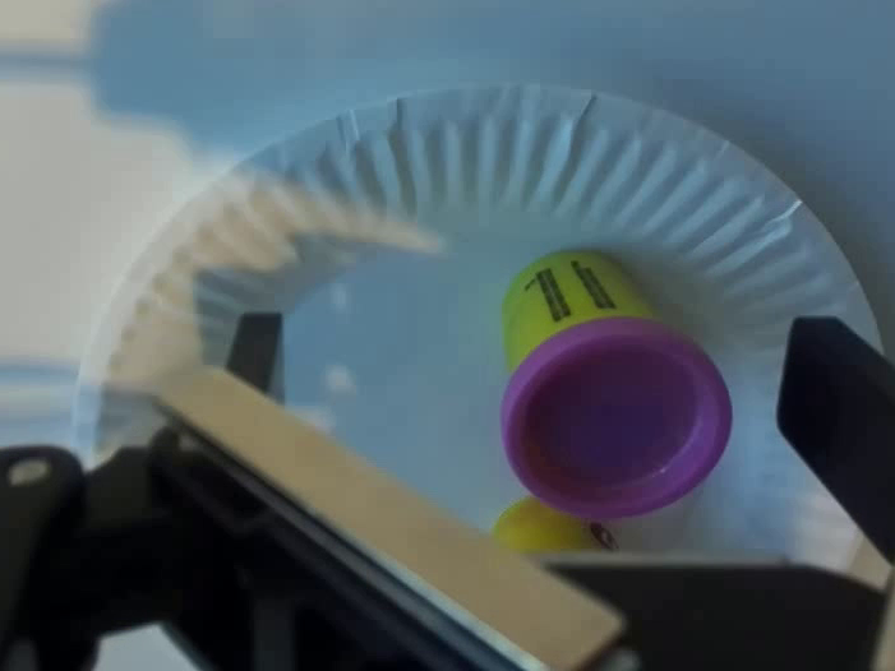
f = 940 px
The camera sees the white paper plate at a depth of 9.0 inches.
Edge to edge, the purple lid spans 2.0 inches.
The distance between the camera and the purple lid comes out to 8.3 inches.
